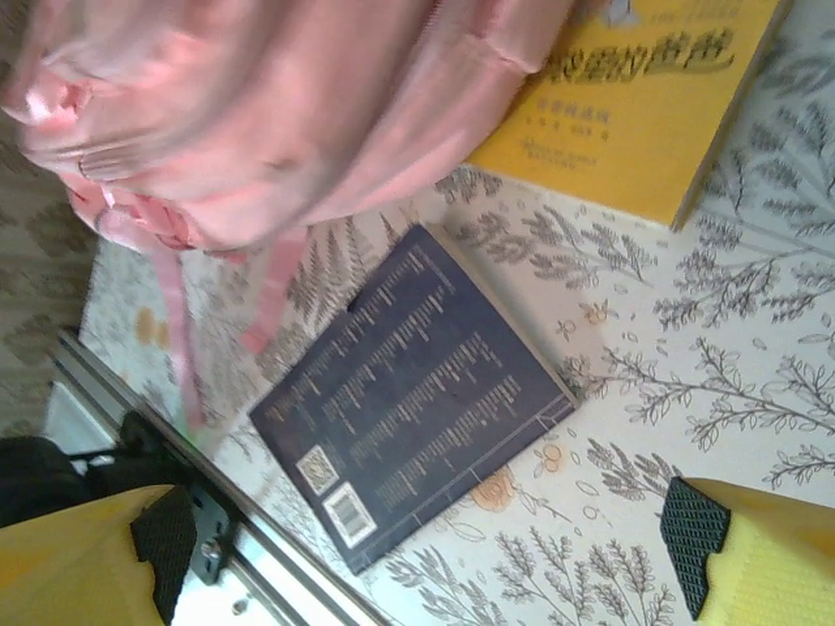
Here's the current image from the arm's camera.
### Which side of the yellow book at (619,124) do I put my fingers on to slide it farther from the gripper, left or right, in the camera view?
left

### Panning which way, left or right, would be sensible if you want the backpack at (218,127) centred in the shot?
left

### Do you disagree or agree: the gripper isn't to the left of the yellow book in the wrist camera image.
disagree

